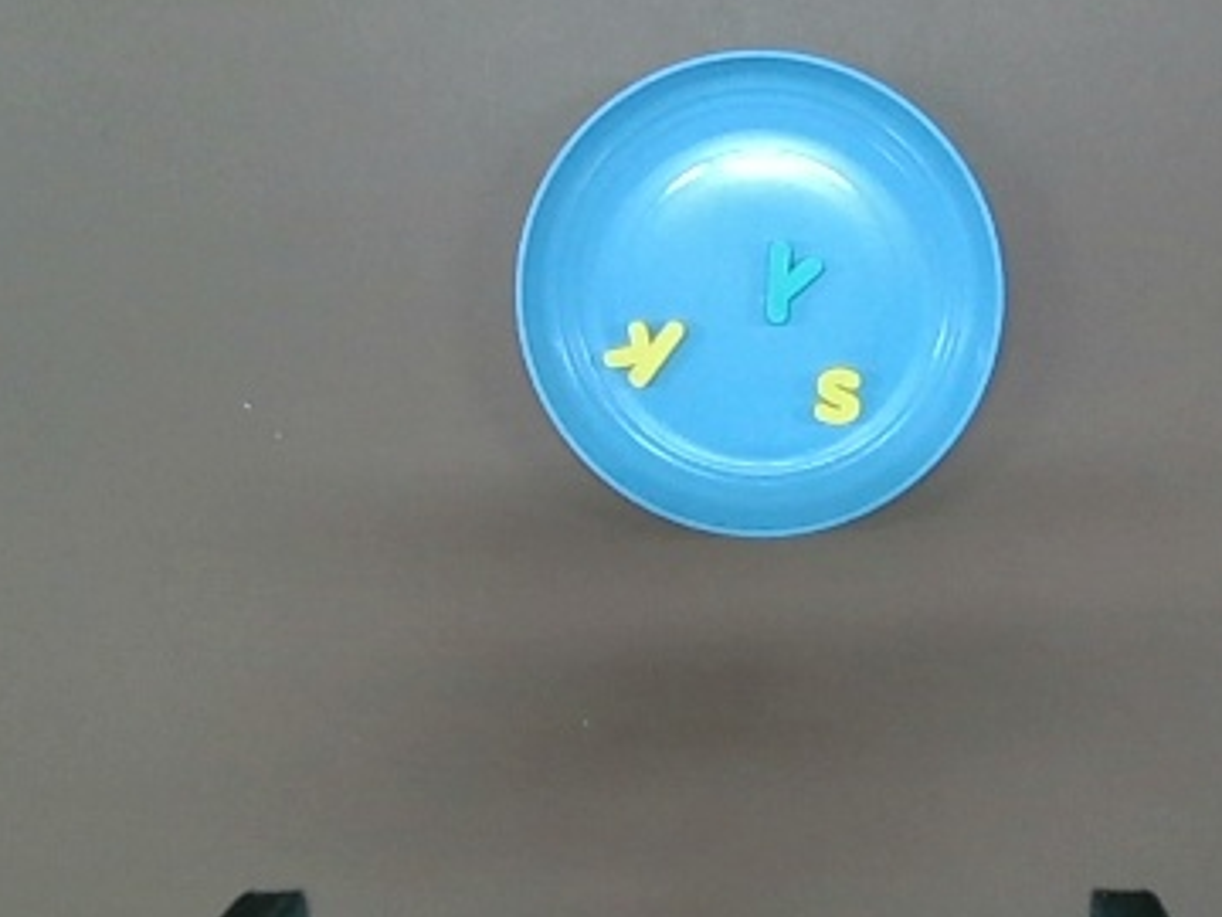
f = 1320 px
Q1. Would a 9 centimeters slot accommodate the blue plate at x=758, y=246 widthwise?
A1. No.

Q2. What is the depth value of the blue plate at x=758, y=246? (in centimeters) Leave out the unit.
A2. 55.1

